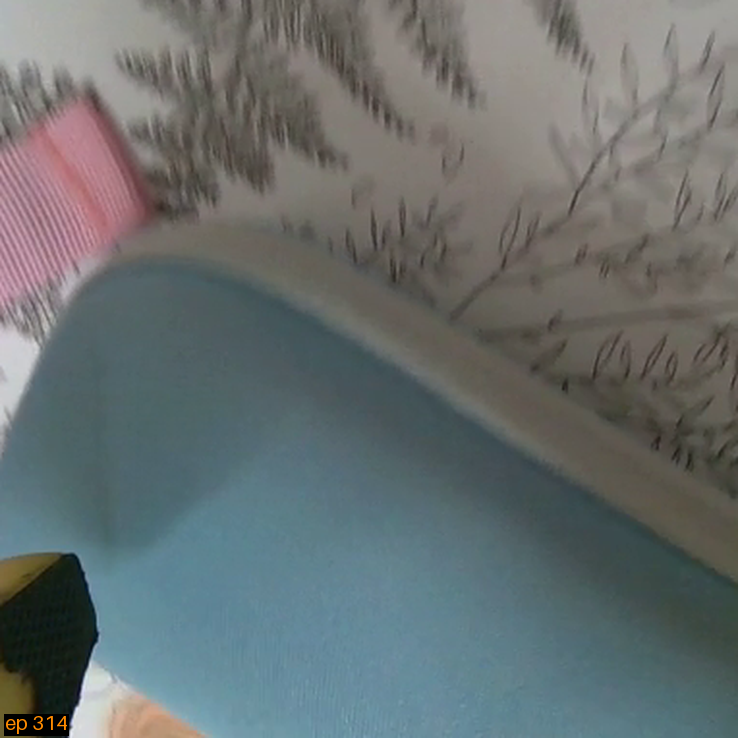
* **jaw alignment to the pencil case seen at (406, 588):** left 7 millimetres, down 7 millimetres
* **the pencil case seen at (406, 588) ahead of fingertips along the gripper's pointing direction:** 6 millimetres
